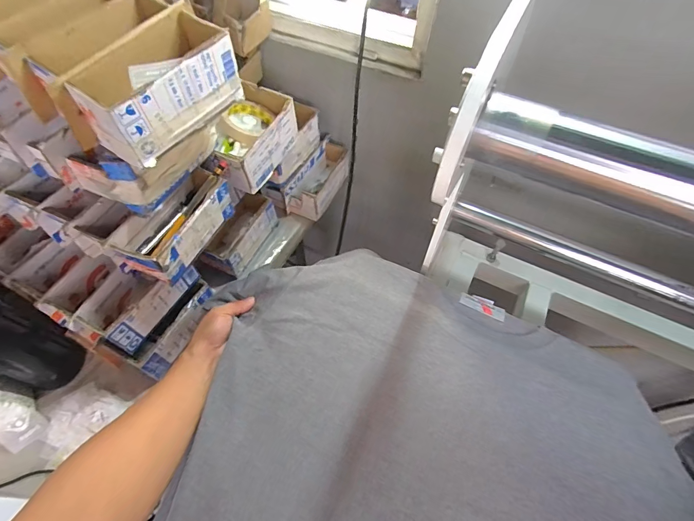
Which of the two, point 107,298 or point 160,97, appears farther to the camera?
point 107,298

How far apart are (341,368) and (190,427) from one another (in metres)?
0.186

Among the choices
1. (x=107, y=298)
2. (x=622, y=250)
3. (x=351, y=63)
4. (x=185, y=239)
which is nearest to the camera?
(x=185, y=239)

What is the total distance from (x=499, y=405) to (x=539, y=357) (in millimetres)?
91

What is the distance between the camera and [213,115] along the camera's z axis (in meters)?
0.415

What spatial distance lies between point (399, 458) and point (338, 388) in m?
0.103

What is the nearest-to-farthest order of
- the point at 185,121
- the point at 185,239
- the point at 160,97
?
the point at 160,97 < the point at 185,121 < the point at 185,239

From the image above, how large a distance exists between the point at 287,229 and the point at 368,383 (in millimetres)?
396

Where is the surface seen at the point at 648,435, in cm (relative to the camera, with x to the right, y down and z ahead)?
(36.2, 21.0, 42.7)

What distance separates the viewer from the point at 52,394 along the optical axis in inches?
22.19

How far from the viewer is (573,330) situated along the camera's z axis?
3.625 feet

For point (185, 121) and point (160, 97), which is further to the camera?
point (185, 121)

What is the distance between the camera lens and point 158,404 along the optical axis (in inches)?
15.78

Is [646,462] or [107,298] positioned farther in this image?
[107,298]

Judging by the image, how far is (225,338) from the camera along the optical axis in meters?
0.499

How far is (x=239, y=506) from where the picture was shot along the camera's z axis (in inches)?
14.83

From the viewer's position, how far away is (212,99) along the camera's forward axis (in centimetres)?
40.0

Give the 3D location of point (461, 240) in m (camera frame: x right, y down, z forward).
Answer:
(0.233, -0.040, 0.728)

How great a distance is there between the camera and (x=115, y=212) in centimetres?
49.7

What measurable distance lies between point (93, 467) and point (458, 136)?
40.8 cm

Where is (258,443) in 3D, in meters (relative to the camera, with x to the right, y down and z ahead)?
(-0.102, 0.210, 0.409)

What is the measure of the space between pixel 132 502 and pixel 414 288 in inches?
15.79

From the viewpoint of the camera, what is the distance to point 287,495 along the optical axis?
38.3cm
